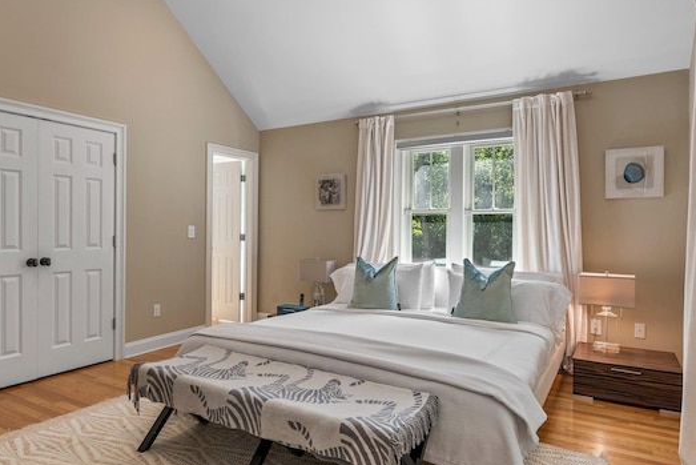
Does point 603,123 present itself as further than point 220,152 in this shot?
No

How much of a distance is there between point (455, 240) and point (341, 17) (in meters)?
2.23

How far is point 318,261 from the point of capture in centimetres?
461

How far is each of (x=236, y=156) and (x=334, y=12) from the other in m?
2.10

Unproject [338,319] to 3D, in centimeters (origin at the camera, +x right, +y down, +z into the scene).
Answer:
(-7, 63, 319)

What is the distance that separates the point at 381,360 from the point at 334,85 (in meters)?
3.20

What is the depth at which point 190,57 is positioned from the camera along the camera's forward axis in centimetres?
455

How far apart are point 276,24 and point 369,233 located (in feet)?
7.09

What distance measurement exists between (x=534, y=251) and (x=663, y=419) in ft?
4.73

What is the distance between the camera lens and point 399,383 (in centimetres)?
197

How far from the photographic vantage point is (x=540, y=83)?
145 inches

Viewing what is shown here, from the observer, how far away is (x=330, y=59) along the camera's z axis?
4194 millimetres

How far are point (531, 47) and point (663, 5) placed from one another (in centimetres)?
87

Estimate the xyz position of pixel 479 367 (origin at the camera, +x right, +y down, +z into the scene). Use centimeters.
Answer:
(61, 62, 200)

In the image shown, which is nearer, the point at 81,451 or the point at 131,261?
the point at 81,451

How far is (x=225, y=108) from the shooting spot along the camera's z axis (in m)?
4.98

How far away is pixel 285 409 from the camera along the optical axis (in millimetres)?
1778

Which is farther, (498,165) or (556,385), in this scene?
(498,165)

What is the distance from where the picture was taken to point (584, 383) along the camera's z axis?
119 inches

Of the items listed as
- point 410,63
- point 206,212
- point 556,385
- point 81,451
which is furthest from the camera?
point 206,212

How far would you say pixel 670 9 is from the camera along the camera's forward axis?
9.67 feet

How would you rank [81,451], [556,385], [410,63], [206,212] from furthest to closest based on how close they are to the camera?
1. [206,212]
2. [410,63]
3. [556,385]
4. [81,451]

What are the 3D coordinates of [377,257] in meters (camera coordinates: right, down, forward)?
(0.30, 0.26, 4.43)
